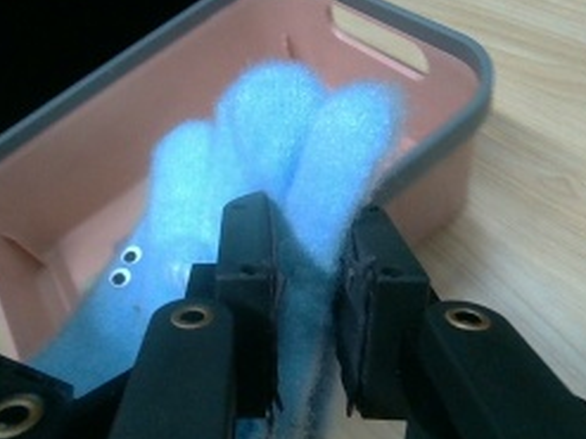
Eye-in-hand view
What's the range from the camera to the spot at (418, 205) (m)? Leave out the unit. 0.252
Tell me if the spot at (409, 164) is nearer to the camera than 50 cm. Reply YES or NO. YES
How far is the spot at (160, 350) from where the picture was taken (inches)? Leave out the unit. 2.5
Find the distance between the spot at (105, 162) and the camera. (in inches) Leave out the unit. 13.3
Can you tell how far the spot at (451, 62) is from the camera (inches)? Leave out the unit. 10.1
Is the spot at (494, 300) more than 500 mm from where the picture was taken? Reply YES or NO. NO
